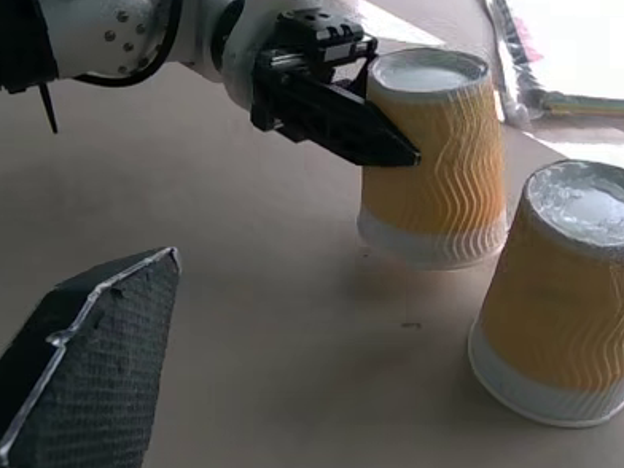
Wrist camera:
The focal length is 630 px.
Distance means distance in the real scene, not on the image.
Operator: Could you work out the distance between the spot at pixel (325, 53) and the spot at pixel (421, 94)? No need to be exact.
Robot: Straight line: 6 centimeters.
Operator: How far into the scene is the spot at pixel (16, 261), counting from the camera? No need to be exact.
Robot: I'd say 32 centimeters.
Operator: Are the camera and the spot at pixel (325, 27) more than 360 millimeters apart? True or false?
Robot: False
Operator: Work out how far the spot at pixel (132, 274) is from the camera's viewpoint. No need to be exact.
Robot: About 9 centimeters from the camera.
